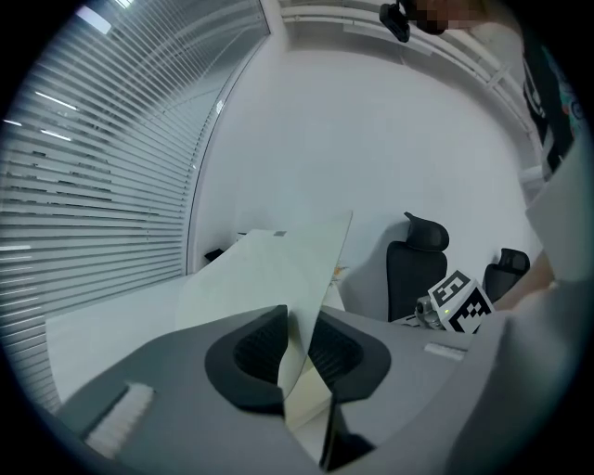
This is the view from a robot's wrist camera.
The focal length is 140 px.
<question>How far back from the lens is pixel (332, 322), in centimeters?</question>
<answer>8 cm</answer>
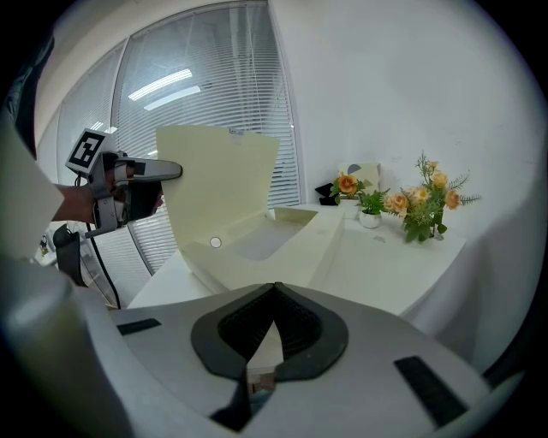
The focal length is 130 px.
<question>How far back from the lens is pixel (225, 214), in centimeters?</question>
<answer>28 cm</answer>
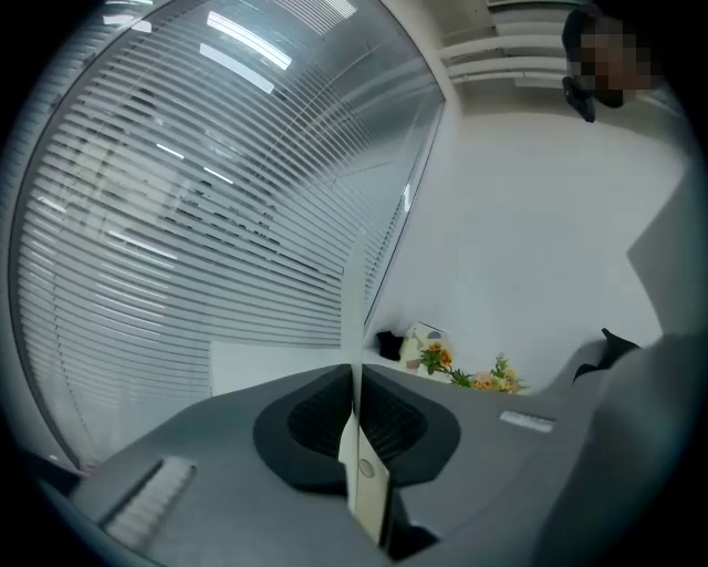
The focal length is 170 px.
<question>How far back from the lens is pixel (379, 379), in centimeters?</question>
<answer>8 cm</answer>
